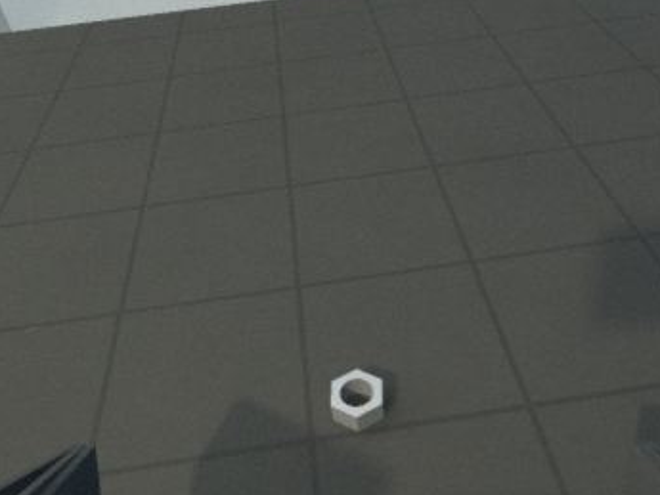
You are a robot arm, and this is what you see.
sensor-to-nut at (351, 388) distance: 157 mm.
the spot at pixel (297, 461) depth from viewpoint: 146 mm.
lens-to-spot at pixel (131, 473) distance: 149 mm.
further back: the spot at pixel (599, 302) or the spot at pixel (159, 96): The spot at pixel (159, 96).
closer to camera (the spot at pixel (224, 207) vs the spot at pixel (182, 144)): The spot at pixel (224, 207).
